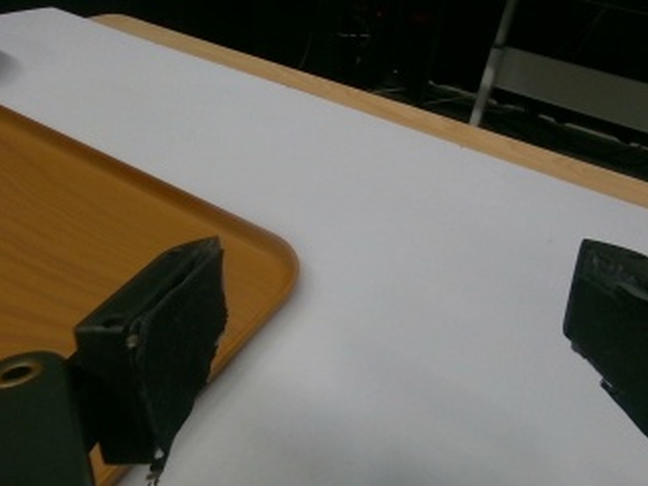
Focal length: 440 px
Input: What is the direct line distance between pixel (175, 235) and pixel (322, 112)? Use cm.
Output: 22.8 cm
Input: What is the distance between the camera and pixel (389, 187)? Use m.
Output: 0.354 m
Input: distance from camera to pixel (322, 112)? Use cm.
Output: 44.9 cm
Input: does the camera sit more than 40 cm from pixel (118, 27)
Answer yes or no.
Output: Yes
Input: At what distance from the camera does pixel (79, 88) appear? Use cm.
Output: 44.4 cm
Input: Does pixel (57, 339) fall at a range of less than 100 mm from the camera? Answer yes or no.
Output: No
